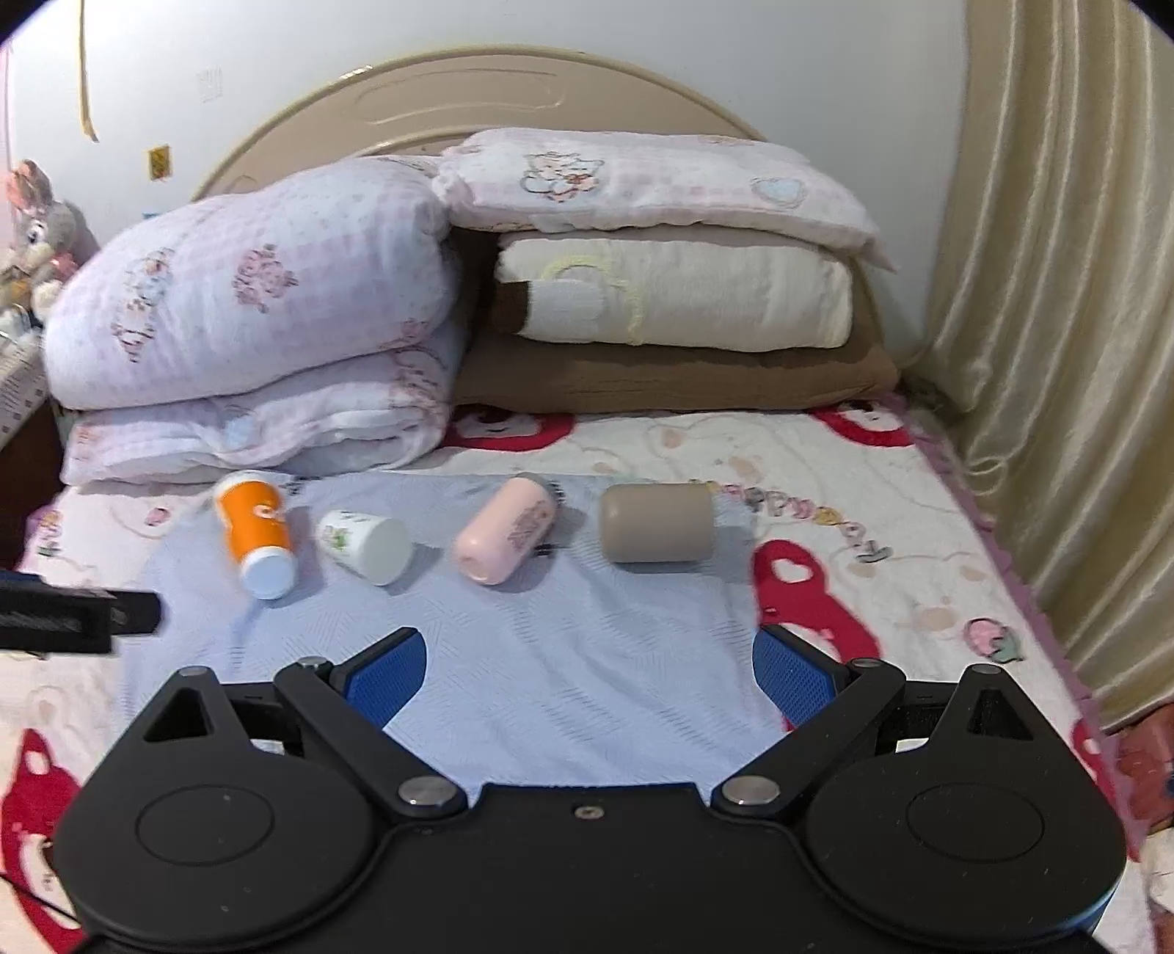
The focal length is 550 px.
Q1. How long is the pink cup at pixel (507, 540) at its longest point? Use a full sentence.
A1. The real-world length of the pink cup at pixel (507, 540) comes to approximately 12.7 centimetres.

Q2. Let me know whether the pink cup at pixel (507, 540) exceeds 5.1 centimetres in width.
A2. yes

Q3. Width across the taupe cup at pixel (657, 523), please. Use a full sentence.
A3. A gripper closing on the taupe cup at pixel (657, 523) needs an opening of about 7.7 centimetres.

